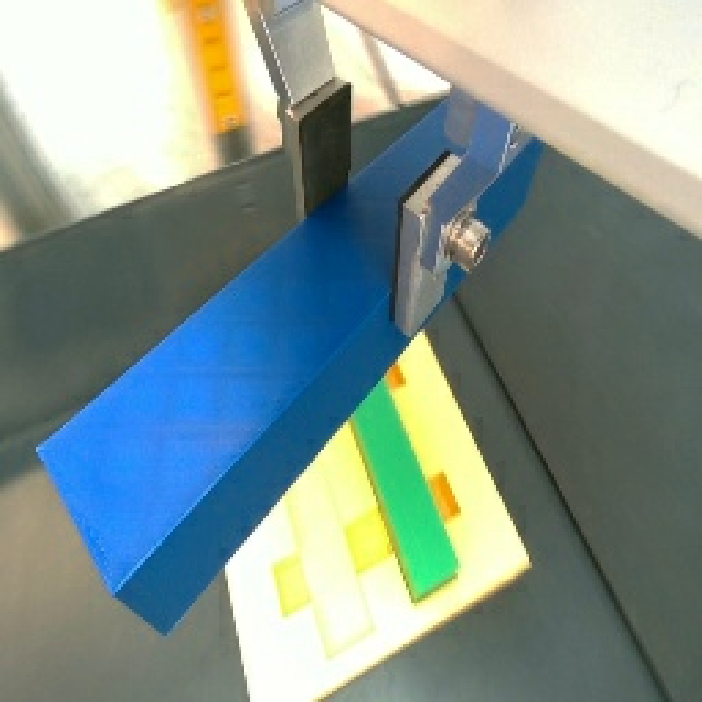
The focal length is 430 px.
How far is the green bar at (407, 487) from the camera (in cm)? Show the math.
Actual size ≈ 3.7 cm
Opposite edges: (379, 498), (423, 482)
Size in pixels = √((423 - 379)² + (498 - 482)²) = 47 px
Distance = focal length × actual size / size in pixels = 430 × 3.7 / 47 = 33.9 cm
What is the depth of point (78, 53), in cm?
38.3
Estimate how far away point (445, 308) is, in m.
0.515
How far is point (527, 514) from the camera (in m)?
0.412
